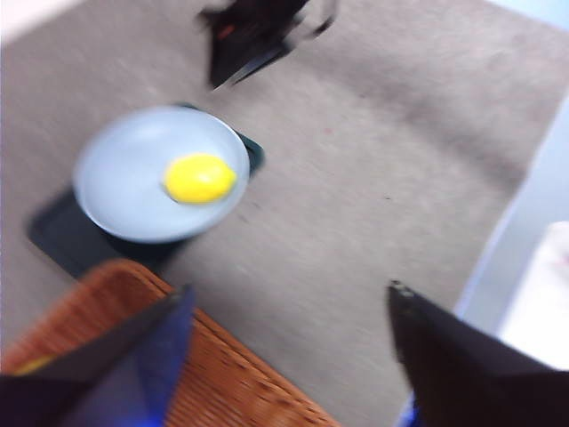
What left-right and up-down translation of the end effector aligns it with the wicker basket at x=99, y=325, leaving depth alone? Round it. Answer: 0.19 m left and 0.17 m down
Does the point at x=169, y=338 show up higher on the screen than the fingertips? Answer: nope
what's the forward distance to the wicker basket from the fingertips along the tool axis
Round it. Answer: 0.22 m
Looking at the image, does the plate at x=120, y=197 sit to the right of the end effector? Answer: nope
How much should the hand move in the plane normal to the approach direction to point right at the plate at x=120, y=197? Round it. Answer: 0.21 m left and 0.08 m down
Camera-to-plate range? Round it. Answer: 0.50 m
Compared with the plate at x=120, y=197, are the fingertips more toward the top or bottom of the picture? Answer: bottom
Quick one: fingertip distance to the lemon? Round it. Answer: 0.34 m
